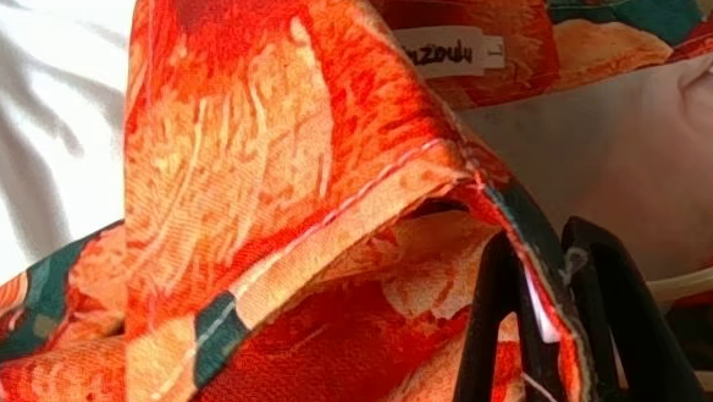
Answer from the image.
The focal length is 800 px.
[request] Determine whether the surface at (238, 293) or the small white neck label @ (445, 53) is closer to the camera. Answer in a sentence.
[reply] I'd say the surface at (238, 293).
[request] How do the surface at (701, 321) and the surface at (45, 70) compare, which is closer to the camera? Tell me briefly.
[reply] Going with the surface at (701, 321).
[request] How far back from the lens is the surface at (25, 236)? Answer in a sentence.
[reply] It's 9.7 inches away.
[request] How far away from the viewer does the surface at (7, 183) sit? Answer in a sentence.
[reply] Its depth is about 10.0 inches.
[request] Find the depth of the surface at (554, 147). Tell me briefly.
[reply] 10.1 inches or so.
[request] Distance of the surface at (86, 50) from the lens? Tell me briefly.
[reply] Somewhere near 11.1 inches.
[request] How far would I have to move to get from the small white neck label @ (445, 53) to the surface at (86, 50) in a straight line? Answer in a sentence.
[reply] I get 4.7 inches.
